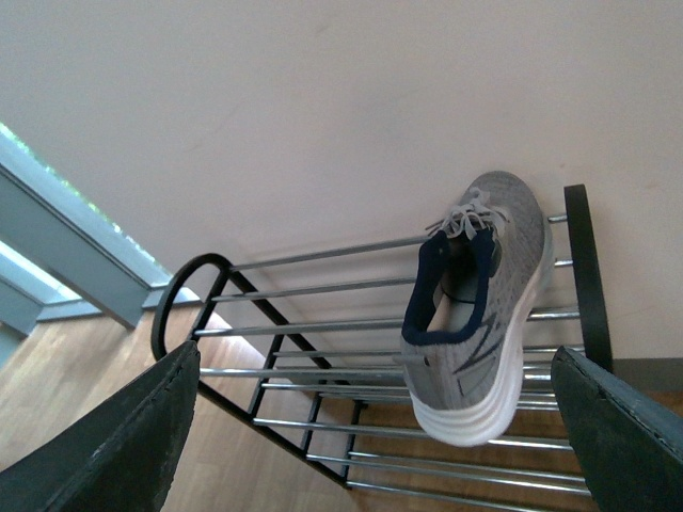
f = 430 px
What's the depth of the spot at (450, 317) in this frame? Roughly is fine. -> 34 cm.
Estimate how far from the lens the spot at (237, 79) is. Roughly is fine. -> 44 cm.
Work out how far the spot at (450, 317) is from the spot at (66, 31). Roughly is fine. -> 49 cm.
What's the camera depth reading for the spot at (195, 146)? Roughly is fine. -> 53 cm.
